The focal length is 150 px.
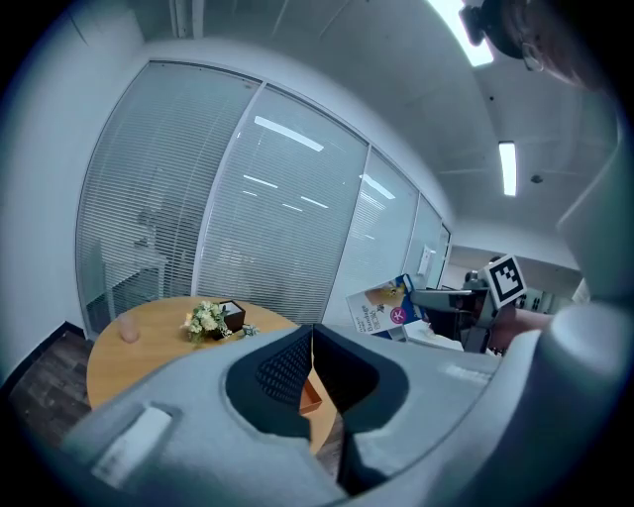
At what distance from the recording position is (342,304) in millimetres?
1479

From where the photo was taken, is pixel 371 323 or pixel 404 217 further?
pixel 404 217

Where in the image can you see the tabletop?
(138, 362)

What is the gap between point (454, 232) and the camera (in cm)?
304.7

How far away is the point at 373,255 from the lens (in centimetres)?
159.2

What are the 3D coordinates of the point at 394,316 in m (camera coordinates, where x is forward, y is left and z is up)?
(0.231, -0.136, -0.113)

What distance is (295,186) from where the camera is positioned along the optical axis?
108.2 centimetres

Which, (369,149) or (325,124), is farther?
(369,149)

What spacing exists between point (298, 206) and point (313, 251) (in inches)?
15.02

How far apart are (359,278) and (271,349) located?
1556 mm

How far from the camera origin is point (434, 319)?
20.6 cm

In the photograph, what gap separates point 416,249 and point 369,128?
180.7 cm

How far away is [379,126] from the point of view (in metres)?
1.41

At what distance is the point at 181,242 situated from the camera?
78.2 centimetres

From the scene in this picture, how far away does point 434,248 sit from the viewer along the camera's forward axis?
2.46 metres

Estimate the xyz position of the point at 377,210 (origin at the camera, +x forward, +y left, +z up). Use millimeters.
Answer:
(1525, -668, 449)

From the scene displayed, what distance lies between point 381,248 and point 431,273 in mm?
1923

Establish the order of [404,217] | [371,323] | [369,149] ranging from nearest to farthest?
[371,323] < [369,149] < [404,217]
